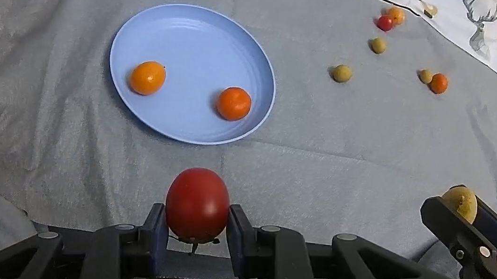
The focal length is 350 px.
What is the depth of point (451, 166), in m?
0.47
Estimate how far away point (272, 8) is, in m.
0.51
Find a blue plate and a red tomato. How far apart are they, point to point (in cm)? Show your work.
Blue plate: pixel (162, 26), depth ~ 41.5 cm
Red tomato: pixel (197, 206), depth ~ 13.2 cm
Gap across the image ~ 16.1 cm
Depth gap = 41.5 - 13.2 = 28.3 cm
Straight-line distance = sqrt(gap across the image**2 + depth gap**2) = sqrt(16.1**2 + 28.3**2) = 32.6 cm
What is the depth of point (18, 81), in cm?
28.6
